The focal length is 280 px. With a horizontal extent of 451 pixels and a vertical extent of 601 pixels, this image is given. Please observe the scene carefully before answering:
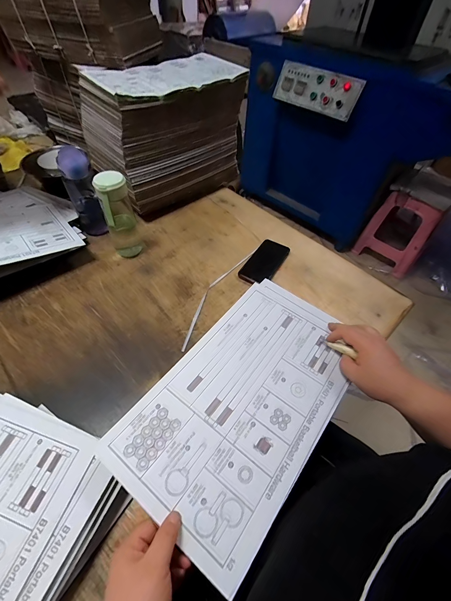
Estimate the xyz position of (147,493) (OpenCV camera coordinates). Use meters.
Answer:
(-0.093, 0.230, 0.331)

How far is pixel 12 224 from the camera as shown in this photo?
26.93 inches

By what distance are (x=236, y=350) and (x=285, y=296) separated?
15.7 cm

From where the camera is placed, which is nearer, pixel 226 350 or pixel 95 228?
pixel 226 350

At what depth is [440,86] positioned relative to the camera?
1.144 meters

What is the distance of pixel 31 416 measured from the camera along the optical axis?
1.369 ft

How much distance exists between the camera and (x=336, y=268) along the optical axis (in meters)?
0.716

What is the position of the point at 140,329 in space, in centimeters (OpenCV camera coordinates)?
(-18.1, 6.2, 59.1)

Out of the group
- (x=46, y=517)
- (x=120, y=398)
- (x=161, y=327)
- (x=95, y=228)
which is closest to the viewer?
(x=46, y=517)

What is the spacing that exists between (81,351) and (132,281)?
0.658 feet

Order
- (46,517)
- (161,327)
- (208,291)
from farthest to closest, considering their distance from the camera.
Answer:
(208,291) > (161,327) > (46,517)

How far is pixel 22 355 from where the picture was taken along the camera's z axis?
0.546m

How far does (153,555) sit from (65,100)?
1275 millimetres

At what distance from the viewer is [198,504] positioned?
1.077ft

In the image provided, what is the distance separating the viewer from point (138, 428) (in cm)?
37.6

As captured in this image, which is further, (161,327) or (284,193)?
(284,193)

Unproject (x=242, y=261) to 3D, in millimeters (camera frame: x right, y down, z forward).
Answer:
(45, -102, 726)

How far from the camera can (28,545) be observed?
1.089 ft

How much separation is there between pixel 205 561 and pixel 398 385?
12.31 inches

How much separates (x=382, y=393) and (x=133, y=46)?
1048 mm

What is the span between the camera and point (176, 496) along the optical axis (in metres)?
0.331

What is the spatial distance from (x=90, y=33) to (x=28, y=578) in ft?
3.663

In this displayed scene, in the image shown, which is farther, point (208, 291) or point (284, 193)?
point (284, 193)
